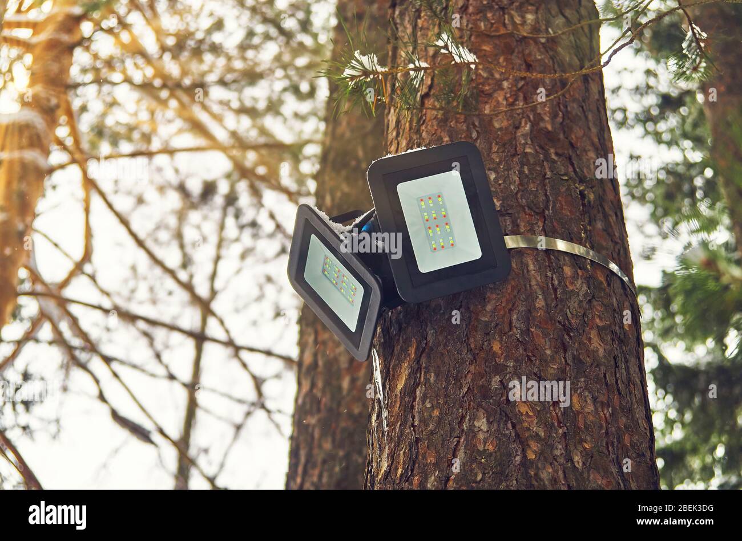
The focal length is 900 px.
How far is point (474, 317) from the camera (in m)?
1.117
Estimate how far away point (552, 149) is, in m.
1.213
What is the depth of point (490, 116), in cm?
122.8
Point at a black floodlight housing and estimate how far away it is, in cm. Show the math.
Pixel: (439, 221)
Edge pixels: (415, 151), (463, 291)
Span in pixels = sqrt((463 - 415)^2 + (291 - 151)^2) = 148 px
Physical span ≈ 18.0 cm
Distance from the camera = focal length * physical span / span in pixels = 900 * 18.0 / 148 = 109.5 cm
